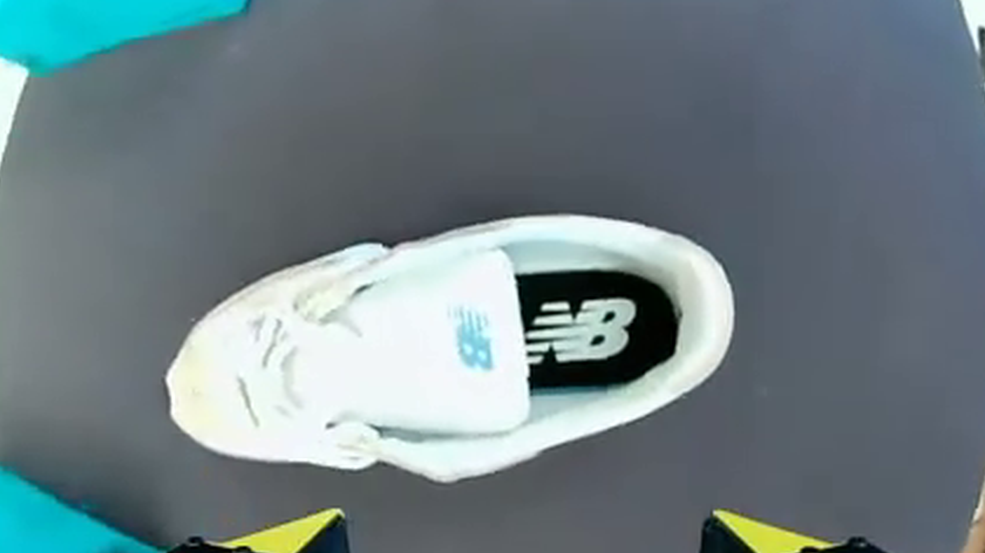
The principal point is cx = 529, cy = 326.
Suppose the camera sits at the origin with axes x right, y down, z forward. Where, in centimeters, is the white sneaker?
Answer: -3.0, 0.9, 18.0
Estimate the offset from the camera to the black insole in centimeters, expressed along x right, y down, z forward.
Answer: 3.5, -0.3, 23.0
